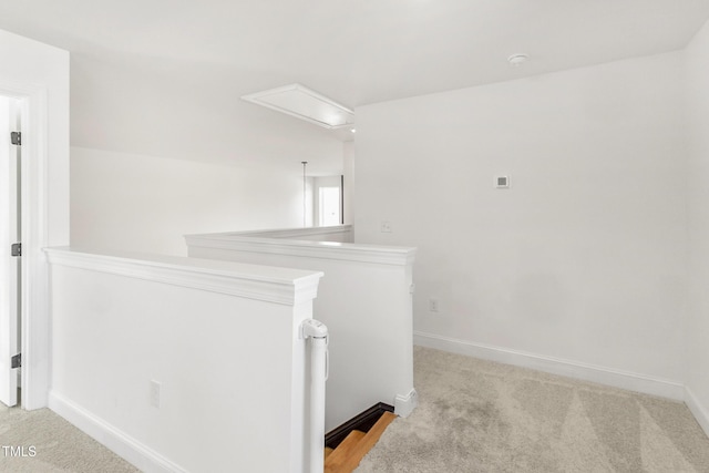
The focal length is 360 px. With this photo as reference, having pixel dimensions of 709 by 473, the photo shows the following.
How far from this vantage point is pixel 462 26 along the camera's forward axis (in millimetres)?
2043

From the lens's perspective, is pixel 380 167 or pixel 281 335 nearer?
pixel 281 335

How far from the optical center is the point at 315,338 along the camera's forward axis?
1.24 metres

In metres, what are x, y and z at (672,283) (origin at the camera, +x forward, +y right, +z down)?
(2.36, 2.09, 0.31)

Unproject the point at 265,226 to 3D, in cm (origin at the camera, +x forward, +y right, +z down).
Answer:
(835, -207, -23)

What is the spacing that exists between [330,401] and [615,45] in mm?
2950

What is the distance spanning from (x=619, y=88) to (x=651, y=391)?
2.07 meters

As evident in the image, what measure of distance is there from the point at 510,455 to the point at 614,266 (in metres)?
1.58

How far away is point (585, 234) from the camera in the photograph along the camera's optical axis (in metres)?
2.61

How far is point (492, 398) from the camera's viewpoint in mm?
2322

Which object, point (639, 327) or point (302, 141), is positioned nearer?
point (639, 327)

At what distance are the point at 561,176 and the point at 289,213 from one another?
7145 mm

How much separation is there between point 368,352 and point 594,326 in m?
1.69

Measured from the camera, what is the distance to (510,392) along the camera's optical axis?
2.40m

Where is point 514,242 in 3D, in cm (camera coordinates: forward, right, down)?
(287, 128, 4)

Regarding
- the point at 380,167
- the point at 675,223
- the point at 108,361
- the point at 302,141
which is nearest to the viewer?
the point at 108,361

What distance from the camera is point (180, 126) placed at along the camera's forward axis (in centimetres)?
431

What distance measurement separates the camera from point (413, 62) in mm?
2545

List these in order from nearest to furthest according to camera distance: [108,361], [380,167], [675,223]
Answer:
1. [108,361]
2. [675,223]
3. [380,167]

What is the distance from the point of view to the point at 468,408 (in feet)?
7.16

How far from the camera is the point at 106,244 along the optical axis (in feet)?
17.9

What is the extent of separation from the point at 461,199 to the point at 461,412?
1.69 meters
